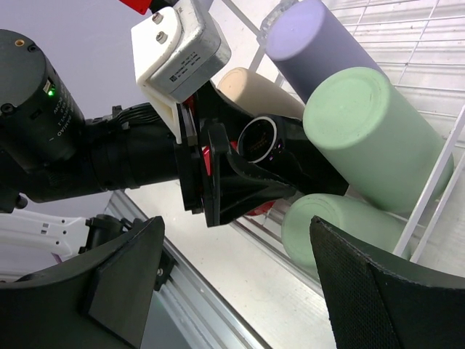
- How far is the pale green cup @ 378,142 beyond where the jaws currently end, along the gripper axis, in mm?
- 46 millimetres.
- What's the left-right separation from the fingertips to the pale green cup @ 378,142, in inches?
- Should be 3.4 inches right.
